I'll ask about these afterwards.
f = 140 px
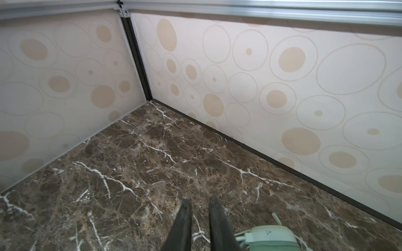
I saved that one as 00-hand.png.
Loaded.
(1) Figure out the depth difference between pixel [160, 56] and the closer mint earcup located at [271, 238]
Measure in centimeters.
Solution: 34.9 centimeters behind.
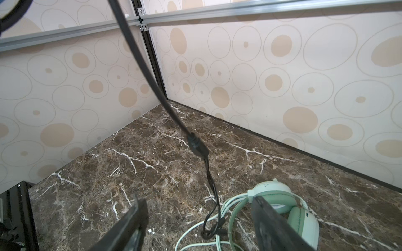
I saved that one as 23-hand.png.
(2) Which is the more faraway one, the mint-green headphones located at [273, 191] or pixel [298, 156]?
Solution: It's pixel [298, 156].
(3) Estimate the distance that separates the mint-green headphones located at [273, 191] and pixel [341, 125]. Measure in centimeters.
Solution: 31.3 centimeters
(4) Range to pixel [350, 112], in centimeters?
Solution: Roughly 40.3 centimeters.
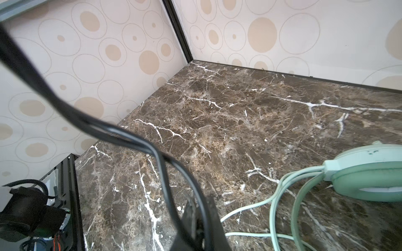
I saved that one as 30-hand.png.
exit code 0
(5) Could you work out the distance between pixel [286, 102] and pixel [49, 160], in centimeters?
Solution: It comes to 90.2 centimeters.
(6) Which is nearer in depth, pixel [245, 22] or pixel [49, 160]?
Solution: Looks like pixel [245, 22].
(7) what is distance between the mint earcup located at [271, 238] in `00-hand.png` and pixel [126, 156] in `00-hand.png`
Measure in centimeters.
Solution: Best guess: 51.3 centimeters.
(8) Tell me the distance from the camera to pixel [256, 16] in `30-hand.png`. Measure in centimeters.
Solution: Looks like 45.0 centimeters.
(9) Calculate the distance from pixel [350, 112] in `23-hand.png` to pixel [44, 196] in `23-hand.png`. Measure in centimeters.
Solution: 103.5 centimeters or so.
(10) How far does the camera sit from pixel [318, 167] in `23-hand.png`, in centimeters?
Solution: Depth: 46.6 centimeters.
